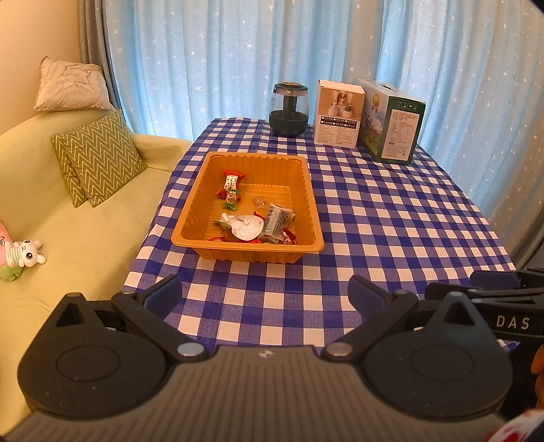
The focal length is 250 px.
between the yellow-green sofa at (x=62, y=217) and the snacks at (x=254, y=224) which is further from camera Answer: The yellow-green sofa is more distant.
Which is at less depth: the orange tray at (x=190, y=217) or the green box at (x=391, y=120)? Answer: The orange tray sits closer.
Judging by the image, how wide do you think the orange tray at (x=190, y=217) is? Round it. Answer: roughly 22 centimetres
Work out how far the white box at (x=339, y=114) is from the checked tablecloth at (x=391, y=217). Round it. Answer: ~36 centimetres
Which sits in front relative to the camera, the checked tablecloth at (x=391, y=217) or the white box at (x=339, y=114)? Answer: The checked tablecloth is nearer the lens.
